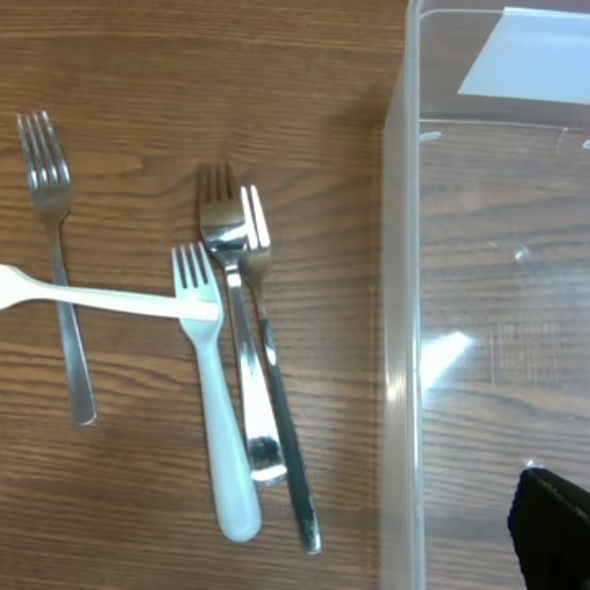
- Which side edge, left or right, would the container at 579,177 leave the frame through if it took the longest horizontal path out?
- left
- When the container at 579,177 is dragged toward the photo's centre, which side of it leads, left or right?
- left
